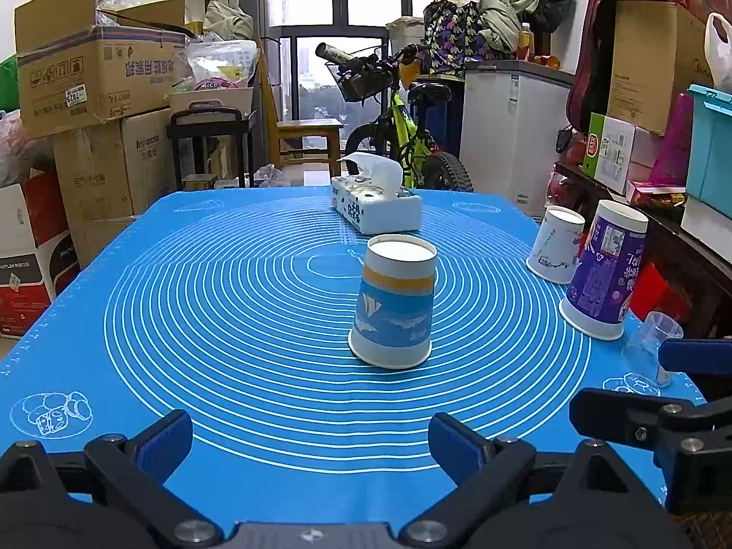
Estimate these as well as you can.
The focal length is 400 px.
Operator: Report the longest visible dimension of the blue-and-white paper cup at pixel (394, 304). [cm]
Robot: 9.9
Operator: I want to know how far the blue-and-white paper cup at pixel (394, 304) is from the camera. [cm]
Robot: 26.5
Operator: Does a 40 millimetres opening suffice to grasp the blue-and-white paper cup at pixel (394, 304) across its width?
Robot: no
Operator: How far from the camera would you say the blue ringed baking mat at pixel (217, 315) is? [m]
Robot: 0.351
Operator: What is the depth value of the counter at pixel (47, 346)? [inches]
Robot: 12.2
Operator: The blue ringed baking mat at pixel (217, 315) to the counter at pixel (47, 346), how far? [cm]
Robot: 16.9
